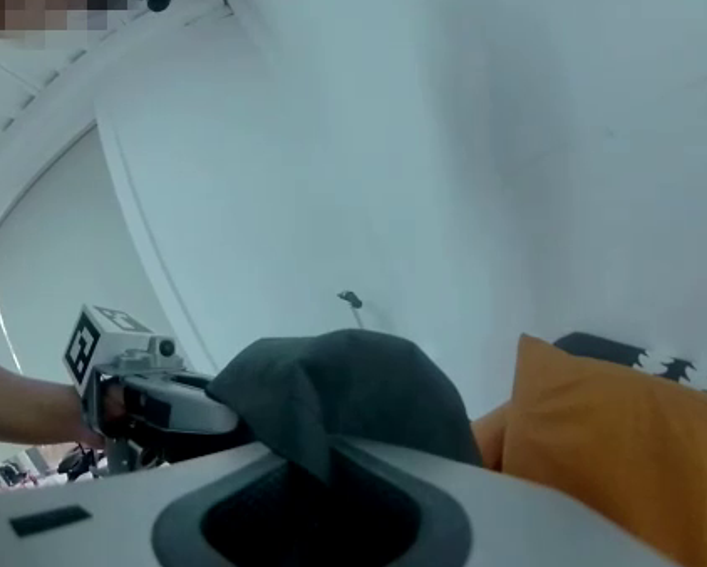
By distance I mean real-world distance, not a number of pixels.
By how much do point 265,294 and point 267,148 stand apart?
2.217ft

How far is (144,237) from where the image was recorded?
947 millimetres

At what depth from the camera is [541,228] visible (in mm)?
665

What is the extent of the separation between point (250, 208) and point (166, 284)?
0.52 metres

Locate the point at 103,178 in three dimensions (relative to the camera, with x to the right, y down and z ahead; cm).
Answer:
(-143.8, -67.6, 102.8)

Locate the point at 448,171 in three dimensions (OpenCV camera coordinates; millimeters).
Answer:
(302, -352, 771)

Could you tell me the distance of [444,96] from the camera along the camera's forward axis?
0.68 metres

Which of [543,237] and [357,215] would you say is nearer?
[543,237]

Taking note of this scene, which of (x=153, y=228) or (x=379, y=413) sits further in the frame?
(x=153, y=228)

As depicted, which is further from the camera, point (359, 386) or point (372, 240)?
point (372, 240)

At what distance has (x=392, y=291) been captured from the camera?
109.1cm

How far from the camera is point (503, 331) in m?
0.80

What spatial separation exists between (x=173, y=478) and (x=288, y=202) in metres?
1.14

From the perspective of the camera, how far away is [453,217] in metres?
0.81

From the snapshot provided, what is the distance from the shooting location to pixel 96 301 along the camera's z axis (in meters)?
1.02

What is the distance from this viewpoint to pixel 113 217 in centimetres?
104.7

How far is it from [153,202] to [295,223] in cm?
70.1

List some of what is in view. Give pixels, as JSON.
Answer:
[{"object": "orange cushion", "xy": [677, 472]}]
